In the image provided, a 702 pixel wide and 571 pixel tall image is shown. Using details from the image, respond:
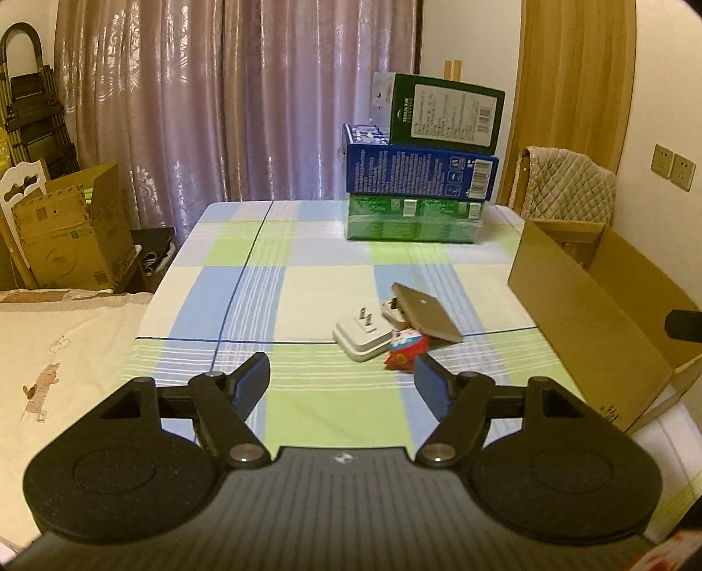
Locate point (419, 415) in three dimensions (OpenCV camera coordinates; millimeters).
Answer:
(80, 146, 323)

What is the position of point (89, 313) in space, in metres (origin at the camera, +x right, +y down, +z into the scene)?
(-0.804, 0.108, 0.801)

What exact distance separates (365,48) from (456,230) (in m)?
1.095

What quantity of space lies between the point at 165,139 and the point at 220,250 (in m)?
1.172

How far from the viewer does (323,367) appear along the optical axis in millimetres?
376

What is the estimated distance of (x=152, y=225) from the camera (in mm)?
1575

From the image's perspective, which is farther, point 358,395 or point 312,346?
point 312,346

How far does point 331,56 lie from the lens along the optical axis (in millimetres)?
1222

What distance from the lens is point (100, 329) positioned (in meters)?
0.757

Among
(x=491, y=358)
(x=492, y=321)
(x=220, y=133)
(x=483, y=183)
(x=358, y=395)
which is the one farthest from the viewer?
(x=220, y=133)

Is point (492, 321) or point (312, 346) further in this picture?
point (492, 321)

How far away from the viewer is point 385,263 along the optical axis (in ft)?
1.851

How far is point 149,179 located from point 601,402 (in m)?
1.862

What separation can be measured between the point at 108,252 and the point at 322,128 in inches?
41.46

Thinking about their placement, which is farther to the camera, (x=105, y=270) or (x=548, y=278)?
(x=105, y=270)

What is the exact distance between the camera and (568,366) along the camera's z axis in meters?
0.360

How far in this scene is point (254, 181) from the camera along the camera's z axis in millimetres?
1496

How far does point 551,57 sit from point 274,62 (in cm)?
111.6

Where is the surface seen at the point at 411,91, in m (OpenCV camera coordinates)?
(0.109, -0.303, 0.461)

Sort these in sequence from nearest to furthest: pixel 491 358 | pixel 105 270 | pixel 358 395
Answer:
1. pixel 358 395
2. pixel 491 358
3. pixel 105 270

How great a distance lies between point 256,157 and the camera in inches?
56.54

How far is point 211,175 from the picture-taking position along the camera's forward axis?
4.840 feet

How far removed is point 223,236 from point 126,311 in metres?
0.510
